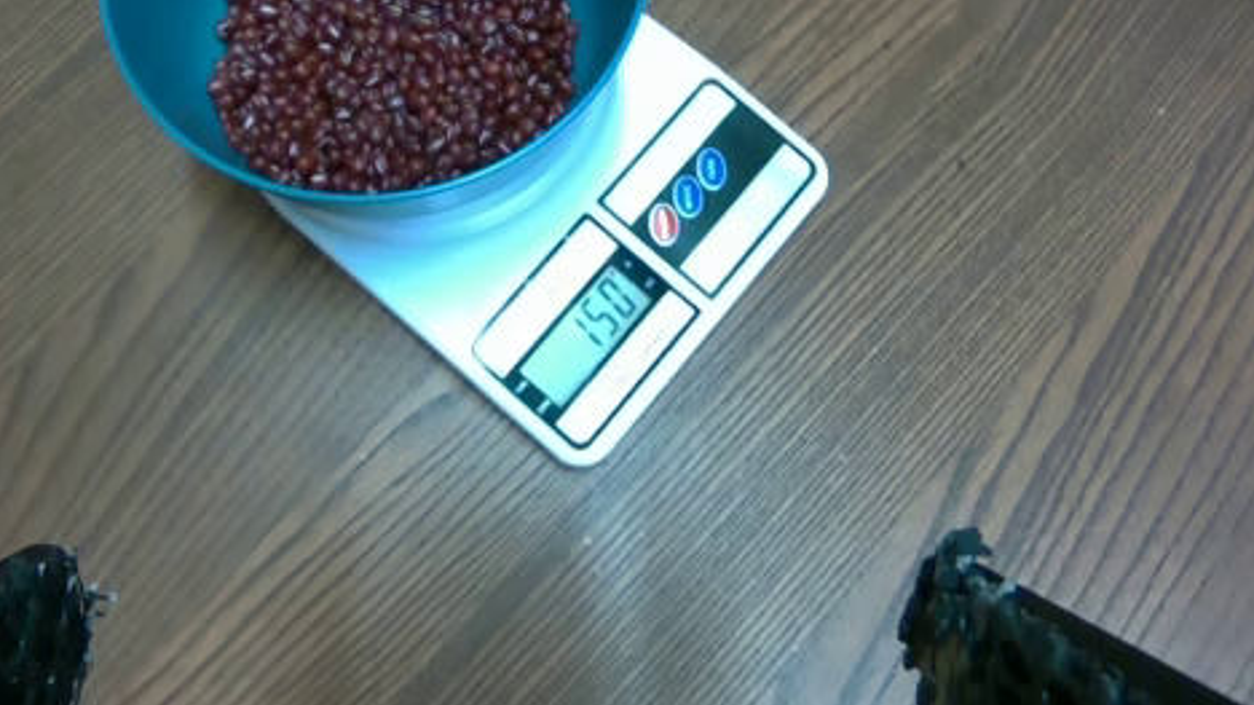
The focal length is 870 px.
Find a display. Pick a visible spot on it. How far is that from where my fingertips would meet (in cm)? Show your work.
Where the fingertips would meet: pixel (500, 598), depth ≈ 9.5 cm
Display: pixel (609, 309), depth ≈ 31.5 cm
Ahead = object depth - fingertip depth = 31.5 - 9.5 = 22.0 cm
Right of the fingertips ≈ 3.7 cm
Down from the fingertips ≈ -2.7 cm
Straight-line distance = sqrt(ahead^2 + right^2 + down^2) = sqrt(22.0^2 + 3.7^2 + (-2.7)^2) = 22.5 cm
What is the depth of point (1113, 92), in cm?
34.9
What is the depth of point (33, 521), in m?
0.320
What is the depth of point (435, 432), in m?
0.324
